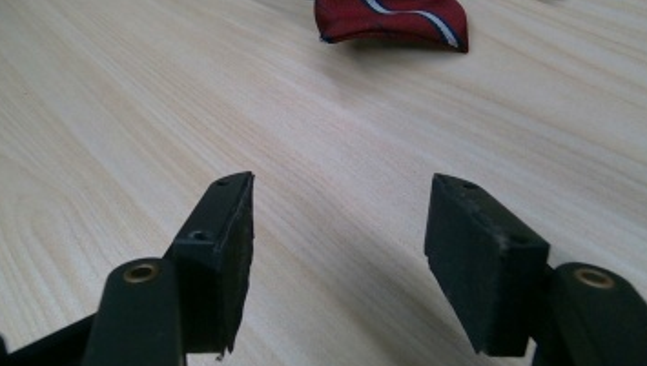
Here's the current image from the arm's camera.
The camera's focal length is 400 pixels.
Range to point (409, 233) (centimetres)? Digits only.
13.7
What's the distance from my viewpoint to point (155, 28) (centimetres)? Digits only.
20.5
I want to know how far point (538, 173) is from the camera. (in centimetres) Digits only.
13.7
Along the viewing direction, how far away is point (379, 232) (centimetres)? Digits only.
13.9
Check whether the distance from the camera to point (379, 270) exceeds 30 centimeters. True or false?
false
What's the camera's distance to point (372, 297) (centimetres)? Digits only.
13.0
